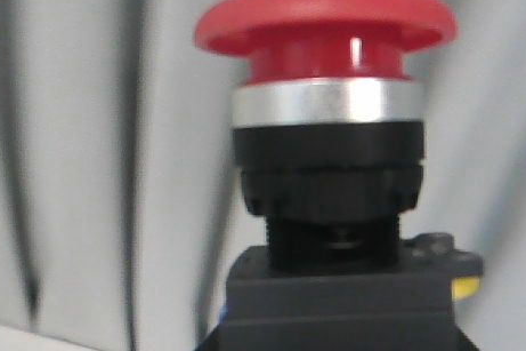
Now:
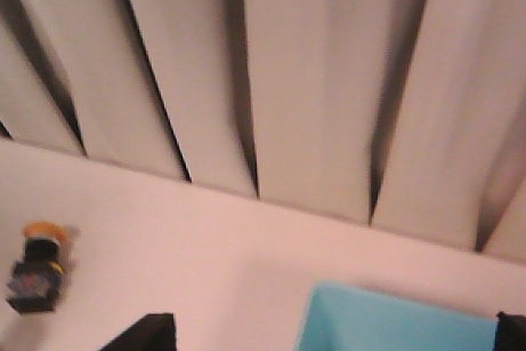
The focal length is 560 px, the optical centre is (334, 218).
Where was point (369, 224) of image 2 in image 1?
out of view
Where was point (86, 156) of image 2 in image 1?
[37, 332]
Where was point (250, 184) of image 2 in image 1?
out of view
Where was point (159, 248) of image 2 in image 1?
out of view
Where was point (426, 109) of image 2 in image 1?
hidden
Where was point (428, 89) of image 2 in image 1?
hidden
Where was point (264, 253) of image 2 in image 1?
out of view
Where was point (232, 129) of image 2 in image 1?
[192, 314]
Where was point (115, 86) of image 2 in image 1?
[93, 268]
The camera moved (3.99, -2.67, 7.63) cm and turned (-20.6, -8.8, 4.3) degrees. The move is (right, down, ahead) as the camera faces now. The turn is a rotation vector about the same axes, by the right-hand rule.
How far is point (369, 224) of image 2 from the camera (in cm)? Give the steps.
In image 1: out of view, so can't triangulate
Depth by eye ≈ 60.9 cm
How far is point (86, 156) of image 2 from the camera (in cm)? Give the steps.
In image 1: (37, 332)
Lens distortion: small
Corrected for the turn = (37, 332) rotated by (20.6, 8.8, -4.3) degrees = (144, 145)
Shift in x = 144 − 86 = 58 px
Pixels from centre = 144 − 334 = -190 px
Depth = (focal length × move right − pixels from centre × move ahead) / shift = (560 × 3.99 − (-190) × 7.63) / 58 = (2234.4 − (-1449.7)) / 58 = 3684.1 / 58 = 63.5 cm
